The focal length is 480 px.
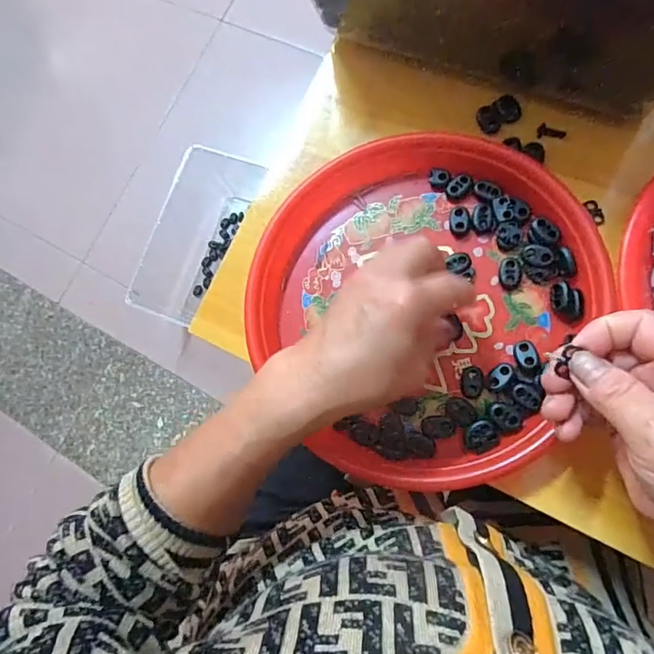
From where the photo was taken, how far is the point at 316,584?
0.215 meters

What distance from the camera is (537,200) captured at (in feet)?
1.050

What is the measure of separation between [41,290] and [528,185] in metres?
1.055

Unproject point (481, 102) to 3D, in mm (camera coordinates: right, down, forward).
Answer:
(116, -169, 358)

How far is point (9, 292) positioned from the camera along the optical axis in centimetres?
107.2

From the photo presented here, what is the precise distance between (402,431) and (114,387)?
2.616 ft

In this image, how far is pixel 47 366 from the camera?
101.4 centimetres

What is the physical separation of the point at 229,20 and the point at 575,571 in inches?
45.82

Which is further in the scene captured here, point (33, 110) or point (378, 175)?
point (33, 110)

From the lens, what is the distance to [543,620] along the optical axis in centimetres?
20.4

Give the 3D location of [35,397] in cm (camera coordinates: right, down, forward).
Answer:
(-61.7, 14.9, 100.8)

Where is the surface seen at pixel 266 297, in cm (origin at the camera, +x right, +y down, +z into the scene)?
(-4.5, -2.2, 35.1)

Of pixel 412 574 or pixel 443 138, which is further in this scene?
pixel 443 138

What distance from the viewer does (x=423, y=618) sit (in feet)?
0.643

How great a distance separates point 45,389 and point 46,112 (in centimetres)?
95.1

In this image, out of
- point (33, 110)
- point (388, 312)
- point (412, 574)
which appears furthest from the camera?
point (33, 110)

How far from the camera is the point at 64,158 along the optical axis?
1541 millimetres

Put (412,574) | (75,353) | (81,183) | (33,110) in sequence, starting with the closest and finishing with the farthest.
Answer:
1. (412,574)
2. (75,353)
3. (33,110)
4. (81,183)

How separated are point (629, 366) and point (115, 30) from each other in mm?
1723

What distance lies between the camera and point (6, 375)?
3.417 feet

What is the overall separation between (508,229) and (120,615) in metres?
0.326

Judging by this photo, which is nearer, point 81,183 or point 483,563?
point 483,563

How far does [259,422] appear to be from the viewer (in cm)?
25.8
